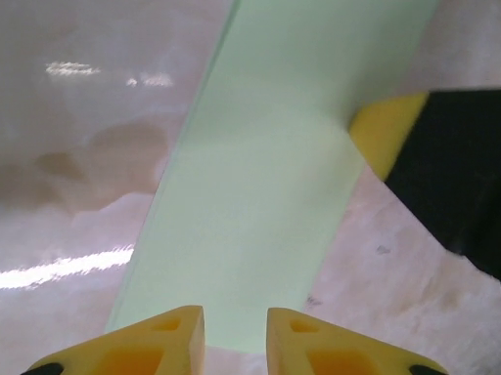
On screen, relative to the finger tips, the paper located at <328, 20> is higher.
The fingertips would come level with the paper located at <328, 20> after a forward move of 4 in.
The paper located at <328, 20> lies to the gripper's right.
